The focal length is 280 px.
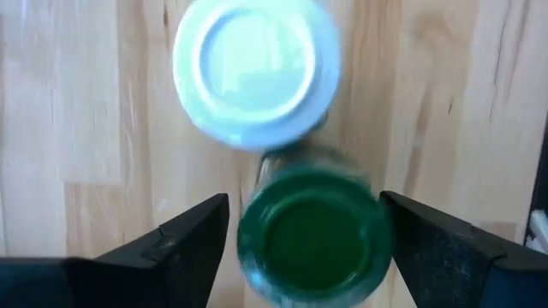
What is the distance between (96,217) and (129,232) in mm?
26

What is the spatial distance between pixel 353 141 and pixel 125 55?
6.26 inches

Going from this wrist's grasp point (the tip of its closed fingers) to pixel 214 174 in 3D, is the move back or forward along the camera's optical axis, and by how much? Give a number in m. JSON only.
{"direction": "forward", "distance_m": 0.080}

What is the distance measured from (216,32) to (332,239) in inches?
2.53

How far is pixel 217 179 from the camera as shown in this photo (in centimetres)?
19.0

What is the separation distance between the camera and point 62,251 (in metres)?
0.202

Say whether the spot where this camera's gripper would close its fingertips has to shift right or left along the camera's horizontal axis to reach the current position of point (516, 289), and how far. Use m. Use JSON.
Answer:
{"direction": "right", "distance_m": 0.034}

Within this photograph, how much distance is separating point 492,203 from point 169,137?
22.2cm

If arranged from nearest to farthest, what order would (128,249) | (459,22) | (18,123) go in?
(128,249)
(459,22)
(18,123)

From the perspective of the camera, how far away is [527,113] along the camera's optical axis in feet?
0.573

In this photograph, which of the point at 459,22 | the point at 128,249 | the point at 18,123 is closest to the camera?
the point at 128,249

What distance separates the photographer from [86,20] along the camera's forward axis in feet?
0.579

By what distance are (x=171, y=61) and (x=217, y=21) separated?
12.1 centimetres

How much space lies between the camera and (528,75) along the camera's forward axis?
0.171m

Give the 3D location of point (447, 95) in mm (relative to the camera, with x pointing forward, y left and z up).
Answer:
(175, -109, 39)

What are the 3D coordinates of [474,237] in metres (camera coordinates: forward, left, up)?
(0.067, -0.049, -0.020)

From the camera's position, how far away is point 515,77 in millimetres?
172

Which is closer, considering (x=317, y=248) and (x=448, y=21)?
(x=317, y=248)

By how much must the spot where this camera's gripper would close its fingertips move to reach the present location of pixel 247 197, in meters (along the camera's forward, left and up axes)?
(0.081, 0.030, -0.009)

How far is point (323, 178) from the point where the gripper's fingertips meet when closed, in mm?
37

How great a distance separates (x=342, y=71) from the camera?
175 mm

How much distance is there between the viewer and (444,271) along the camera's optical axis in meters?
0.069

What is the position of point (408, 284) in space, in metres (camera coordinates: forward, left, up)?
(0.086, -0.042, -0.040)

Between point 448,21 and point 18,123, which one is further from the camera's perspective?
point 18,123

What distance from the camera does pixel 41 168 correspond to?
19.3 cm

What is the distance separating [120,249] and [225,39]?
0.190ft
